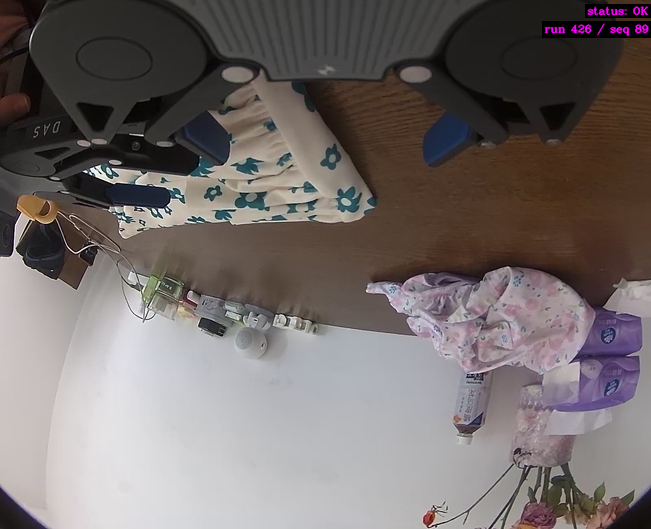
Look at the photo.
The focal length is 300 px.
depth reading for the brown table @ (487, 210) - 21.1 cm
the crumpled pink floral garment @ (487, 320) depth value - 29.5 cm
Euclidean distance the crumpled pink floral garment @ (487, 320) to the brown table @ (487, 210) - 15.3 cm
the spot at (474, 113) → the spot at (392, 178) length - 14.5 cm
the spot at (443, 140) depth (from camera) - 10.7 cm
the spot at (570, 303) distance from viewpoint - 24.0 cm
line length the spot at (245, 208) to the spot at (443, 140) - 16.4 cm
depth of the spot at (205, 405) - 70.7 cm
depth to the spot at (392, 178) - 21.4 cm
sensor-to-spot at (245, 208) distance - 22.9 cm
